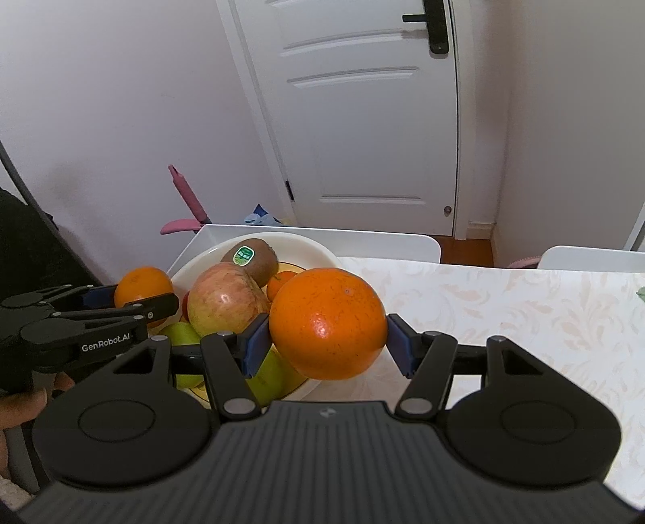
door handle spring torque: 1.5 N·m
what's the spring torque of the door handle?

The door handle's spring torque is 1.5 N·m.

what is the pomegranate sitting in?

a white bowl

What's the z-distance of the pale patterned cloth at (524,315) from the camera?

224 mm

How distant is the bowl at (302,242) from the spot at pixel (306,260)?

19 mm

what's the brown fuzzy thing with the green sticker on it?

a kiwi

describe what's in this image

A black gripper holds an orange in front of a bowl of fruit on a table with a pale patterned cover, with a second gripper at the left and a white door behind.

